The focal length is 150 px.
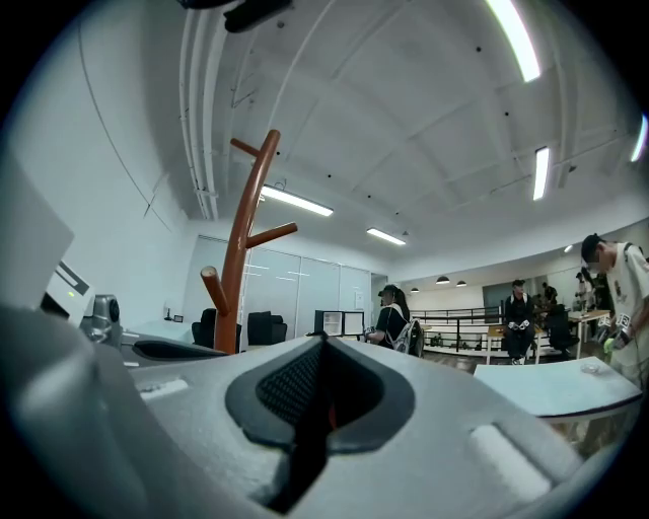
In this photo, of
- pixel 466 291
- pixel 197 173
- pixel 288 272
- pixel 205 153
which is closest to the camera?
pixel 205 153

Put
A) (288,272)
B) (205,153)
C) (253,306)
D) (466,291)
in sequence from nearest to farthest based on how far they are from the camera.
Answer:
1. (205,153)
2. (253,306)
3. (288,272)
4. (466,291)

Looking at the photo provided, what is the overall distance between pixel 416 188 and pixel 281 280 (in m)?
3.57

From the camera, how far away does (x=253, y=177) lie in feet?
0.87

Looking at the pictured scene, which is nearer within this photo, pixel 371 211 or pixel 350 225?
pixel 371 211

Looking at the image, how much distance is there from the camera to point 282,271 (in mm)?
3240

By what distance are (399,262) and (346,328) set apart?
3301mm

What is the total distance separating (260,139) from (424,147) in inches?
109.41

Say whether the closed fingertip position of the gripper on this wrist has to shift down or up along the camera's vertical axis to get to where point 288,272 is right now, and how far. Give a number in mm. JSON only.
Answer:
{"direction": "down", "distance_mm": 201}

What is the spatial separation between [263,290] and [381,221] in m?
3.49

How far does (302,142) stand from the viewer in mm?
2178

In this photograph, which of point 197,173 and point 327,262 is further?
point 327,262

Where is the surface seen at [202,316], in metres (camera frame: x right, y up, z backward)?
(-1.349, -0.613, -1.353)

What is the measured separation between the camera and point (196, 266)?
2330 millimetres

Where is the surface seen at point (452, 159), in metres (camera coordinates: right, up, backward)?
(2.328, 1.858, -2.024)

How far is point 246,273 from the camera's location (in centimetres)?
283.4

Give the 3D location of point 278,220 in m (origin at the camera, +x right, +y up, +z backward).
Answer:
(-1.089, 0.923, -3.366)

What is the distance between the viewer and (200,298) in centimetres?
226.6

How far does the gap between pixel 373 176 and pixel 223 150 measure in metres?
2.70

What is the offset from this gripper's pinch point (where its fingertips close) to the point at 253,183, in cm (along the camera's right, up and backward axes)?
(-13.3, 20.1, -15.4)

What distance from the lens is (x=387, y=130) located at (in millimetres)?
1846

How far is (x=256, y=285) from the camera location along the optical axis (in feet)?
9.44

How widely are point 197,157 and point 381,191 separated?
3.35 metres

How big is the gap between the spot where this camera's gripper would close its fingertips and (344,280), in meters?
4.00

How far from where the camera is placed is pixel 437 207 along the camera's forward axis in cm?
329.9

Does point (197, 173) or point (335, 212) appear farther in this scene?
point (335, 212)

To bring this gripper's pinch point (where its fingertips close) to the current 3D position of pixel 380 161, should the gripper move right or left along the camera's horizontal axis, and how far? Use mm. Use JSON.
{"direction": "right", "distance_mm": 1011}
